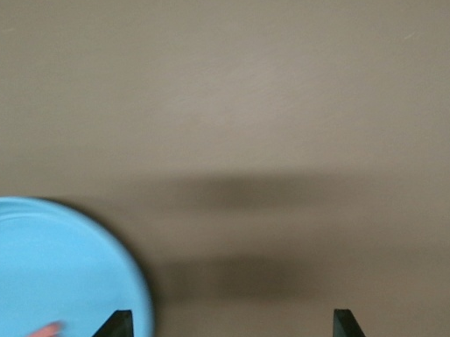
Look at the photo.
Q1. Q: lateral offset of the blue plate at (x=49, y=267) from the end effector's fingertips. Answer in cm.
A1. left 15.7cm

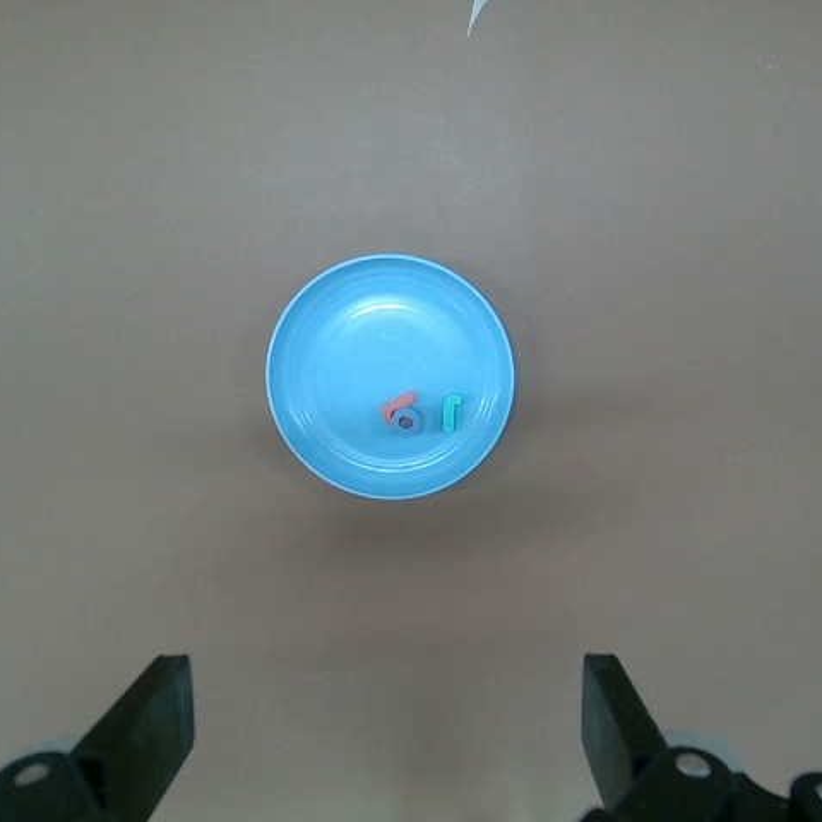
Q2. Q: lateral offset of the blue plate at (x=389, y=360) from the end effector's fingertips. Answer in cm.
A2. left 2.5cm

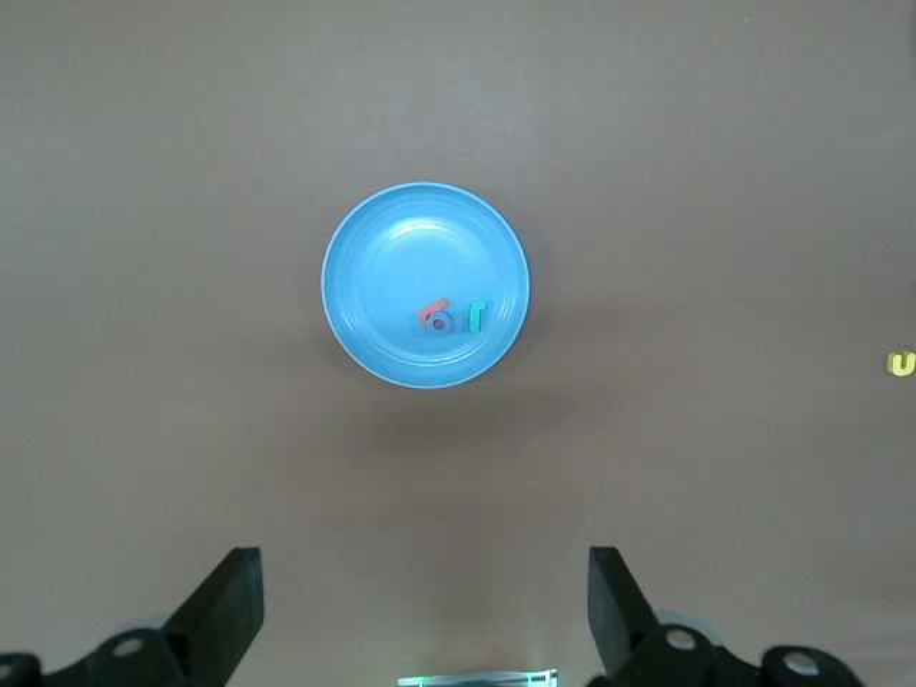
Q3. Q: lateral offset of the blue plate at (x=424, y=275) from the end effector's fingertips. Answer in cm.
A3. left 2.7cm

